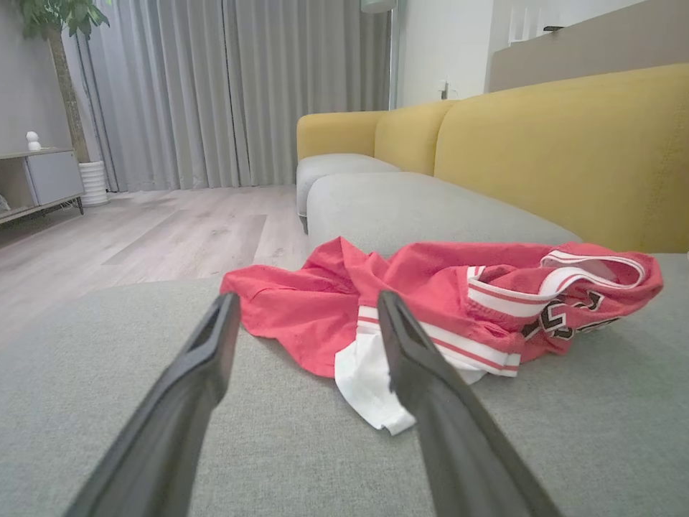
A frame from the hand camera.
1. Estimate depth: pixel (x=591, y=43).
120.2 cm
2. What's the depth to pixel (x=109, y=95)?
319.3 cm
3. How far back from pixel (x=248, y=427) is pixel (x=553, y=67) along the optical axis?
115.4 cm
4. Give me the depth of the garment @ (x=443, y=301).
30.5 cm
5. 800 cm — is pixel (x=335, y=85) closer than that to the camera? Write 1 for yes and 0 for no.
1
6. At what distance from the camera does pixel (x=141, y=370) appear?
27.8 cm
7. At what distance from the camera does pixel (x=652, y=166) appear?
69.0 cm
